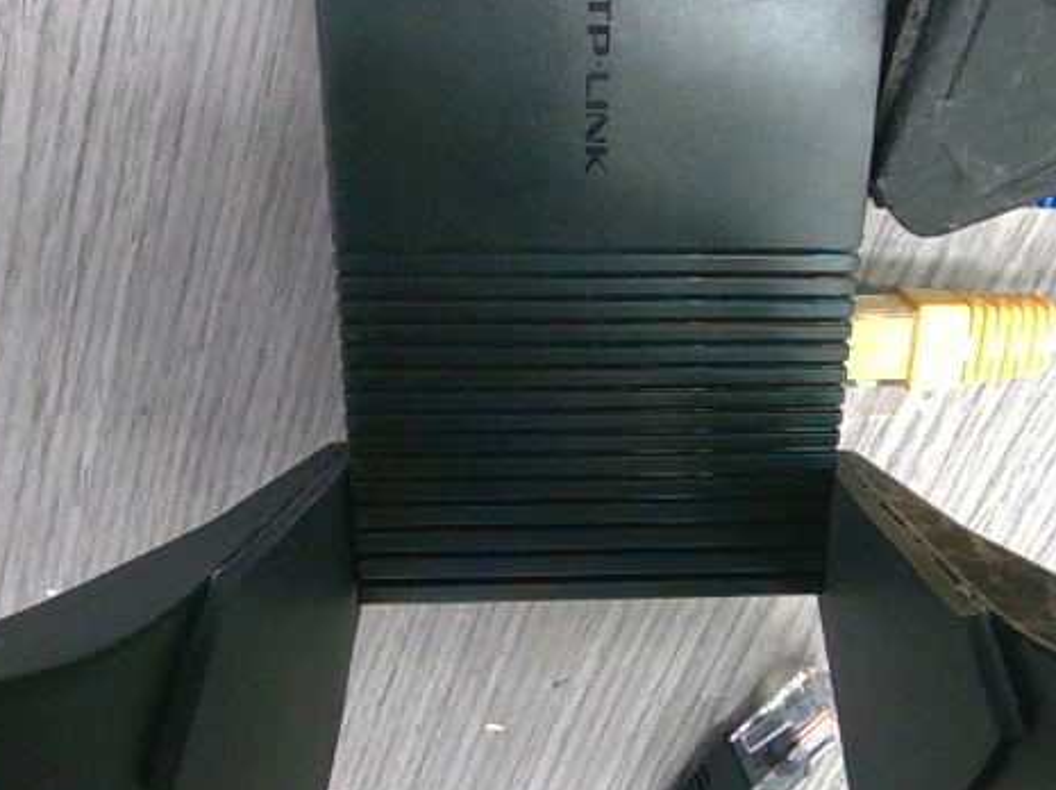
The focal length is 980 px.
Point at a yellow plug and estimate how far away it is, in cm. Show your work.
Pixel: (934, 337)
Endpoints: (949, 386), (953, 291)
Apparent size = sqrt((953 - 949)^2 + (386 - 291)^2) = 95 px
True size ≈ 1.4 cm
Distance = focal length * true size / apparent size = 980 * 1.4 / 95 = 14.4 cm
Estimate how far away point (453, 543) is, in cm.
12.9
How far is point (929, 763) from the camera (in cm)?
9.2
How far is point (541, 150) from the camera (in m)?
0.11
